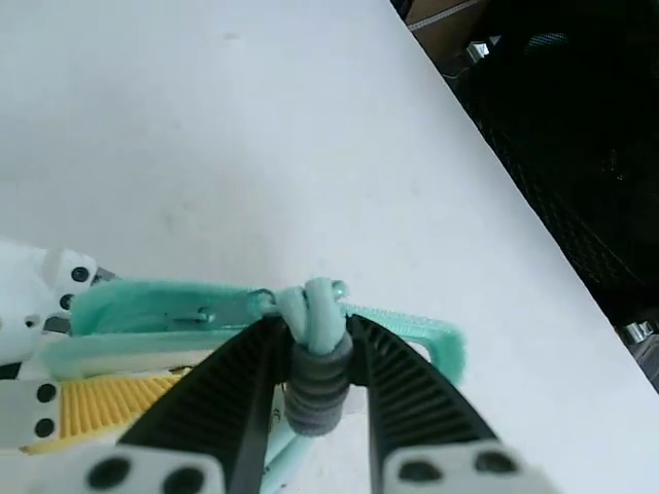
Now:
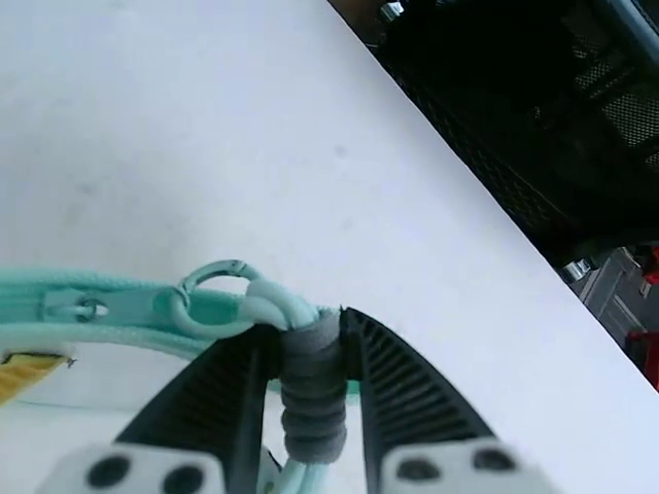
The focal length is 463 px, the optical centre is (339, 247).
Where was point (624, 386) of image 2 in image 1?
out of view
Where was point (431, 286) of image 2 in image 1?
[495, 371]
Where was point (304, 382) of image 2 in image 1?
moved
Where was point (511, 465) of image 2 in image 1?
on the gripper
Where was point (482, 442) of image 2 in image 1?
on the gripper
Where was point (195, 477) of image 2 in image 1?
on the gripper
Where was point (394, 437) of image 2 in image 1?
on the gripper
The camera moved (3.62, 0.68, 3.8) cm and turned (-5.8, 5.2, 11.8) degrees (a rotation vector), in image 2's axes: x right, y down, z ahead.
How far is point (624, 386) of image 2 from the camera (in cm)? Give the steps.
Match in image 1: out of view, so can't triangulate
Depth ~ 43.7 cm
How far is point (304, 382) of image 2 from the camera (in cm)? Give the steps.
Match in image 1: it moved, so can't triangulate
Depth ~ 12.2 cm
